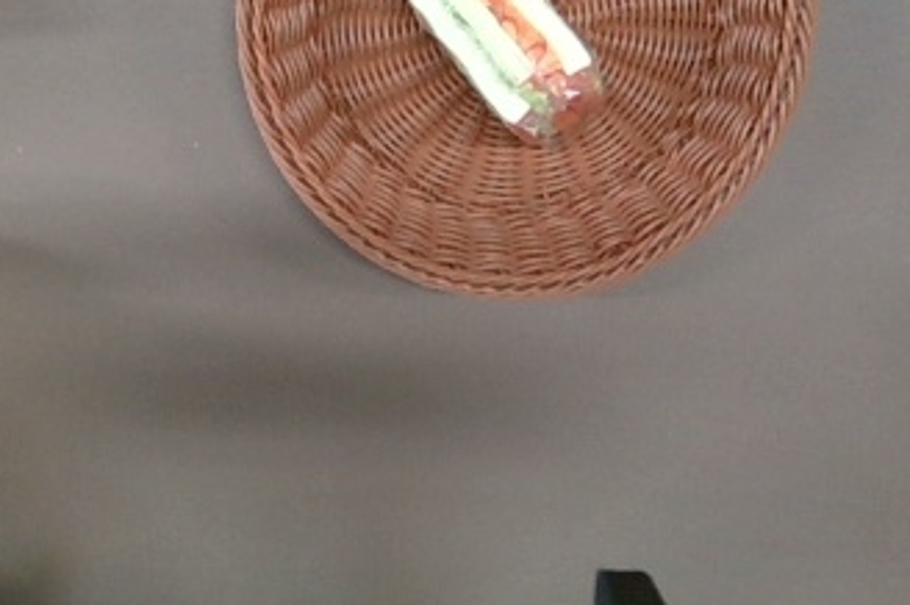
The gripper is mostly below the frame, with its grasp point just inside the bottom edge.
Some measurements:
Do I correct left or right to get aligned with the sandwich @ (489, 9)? Right, I think.
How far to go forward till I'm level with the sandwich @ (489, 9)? The sandwich @ (489, 9) is 36.7 cm ahead.
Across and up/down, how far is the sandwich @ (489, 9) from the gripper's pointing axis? Move 7.3 cm right and 10.3 cm up.
